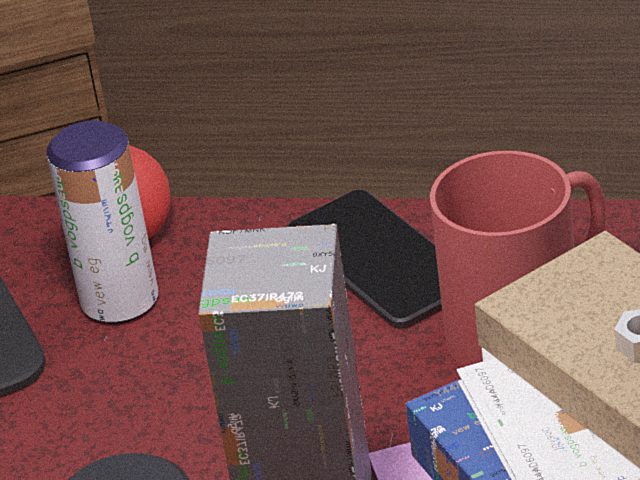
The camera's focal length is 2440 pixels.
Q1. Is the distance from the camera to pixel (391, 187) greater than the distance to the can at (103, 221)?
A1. Yes.

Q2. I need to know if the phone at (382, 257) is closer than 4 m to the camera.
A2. Yes.

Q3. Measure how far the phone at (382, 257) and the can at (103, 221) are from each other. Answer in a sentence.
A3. That's roughly 0.19 m.

